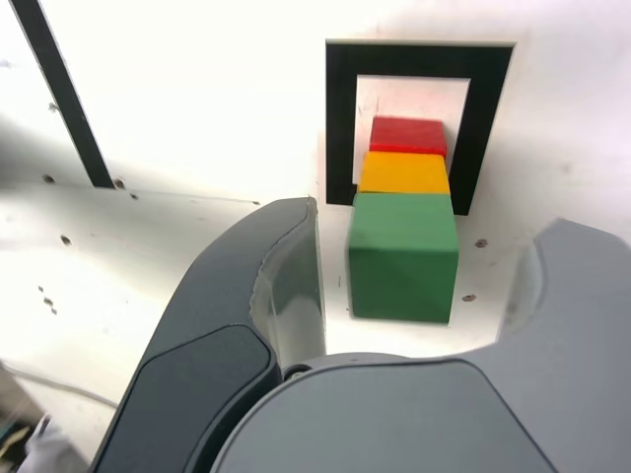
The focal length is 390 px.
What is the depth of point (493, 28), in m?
0.19
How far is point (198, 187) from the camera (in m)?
0.29
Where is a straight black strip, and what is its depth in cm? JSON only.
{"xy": [84, 135], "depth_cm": 27.8}
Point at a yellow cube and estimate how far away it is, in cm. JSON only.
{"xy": [395, 172], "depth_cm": 17.7}
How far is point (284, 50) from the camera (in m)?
0.22
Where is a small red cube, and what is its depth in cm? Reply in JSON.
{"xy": [397, 135], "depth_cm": 20.7}
